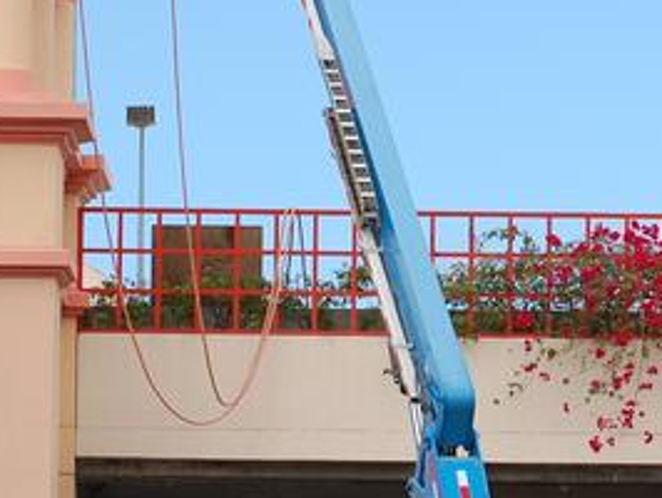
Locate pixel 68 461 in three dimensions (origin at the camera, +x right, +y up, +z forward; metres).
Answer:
(-2.71, -2.20, 34.35)

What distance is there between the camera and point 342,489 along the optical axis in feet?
120

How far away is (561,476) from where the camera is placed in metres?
35.2

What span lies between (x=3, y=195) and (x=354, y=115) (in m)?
3.43

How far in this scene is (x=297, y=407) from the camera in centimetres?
3478

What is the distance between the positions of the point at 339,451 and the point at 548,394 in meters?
2.29

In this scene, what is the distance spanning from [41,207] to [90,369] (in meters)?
3.60

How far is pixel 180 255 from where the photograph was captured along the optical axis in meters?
35.2

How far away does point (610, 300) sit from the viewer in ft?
114

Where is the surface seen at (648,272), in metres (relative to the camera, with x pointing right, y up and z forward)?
(3.37, -0.25, 34.85)

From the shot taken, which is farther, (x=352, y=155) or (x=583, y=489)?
(x=583, y=489)

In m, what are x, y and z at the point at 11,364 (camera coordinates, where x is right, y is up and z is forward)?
(-3.02, -1.09, 31.36)

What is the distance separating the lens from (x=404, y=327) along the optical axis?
98.2ft

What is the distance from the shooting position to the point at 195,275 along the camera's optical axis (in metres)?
34.7

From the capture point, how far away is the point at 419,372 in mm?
29109

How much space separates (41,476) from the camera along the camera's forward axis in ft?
102

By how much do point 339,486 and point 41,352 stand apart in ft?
19.4

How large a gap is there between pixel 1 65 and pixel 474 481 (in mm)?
7384

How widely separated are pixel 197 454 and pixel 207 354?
1047mm
